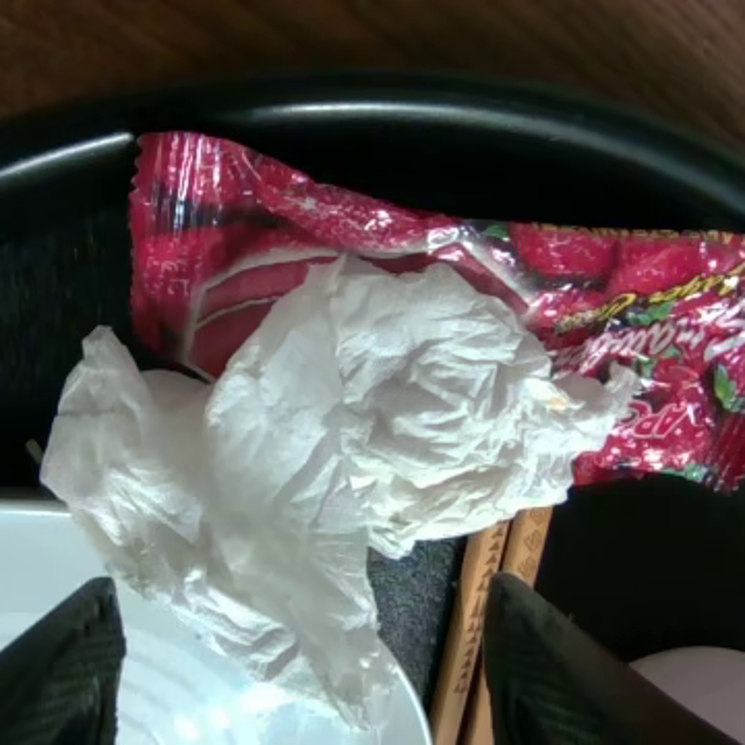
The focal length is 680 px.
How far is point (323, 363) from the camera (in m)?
0.102
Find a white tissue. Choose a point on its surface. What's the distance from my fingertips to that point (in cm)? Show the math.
Where the fingertips would meet: at (300, 611), depth ≈ 9.5 cm
White tissue: at (385, 427), depth ≈ 11.2 cm
Ahead = object depth - fingertip depth = 11.2 - 9.5 = 1.7 cm
Right of the fingertips ≈ 1.4 cm
Down from the fingertips ≈ -2.5 cm
Total distance = √(ahead² + right² + down²) = √(1.7² + 1.4² + (-2.5)²) = 3.3 cm
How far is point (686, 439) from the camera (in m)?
0.144
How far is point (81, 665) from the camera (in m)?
0.079
